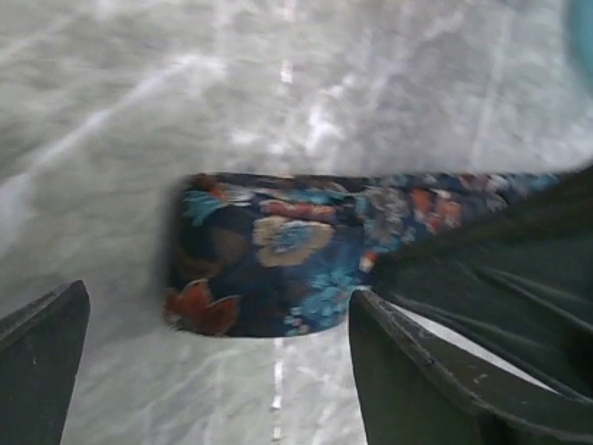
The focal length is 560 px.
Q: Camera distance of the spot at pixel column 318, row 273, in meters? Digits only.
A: 0.186
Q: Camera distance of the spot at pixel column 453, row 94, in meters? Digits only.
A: 0.330
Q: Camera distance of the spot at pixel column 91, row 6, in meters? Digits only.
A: 0.164
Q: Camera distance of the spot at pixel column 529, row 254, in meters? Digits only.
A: 0.175
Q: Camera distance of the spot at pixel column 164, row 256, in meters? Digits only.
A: 0.193
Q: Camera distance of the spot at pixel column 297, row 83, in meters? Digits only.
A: 0.235
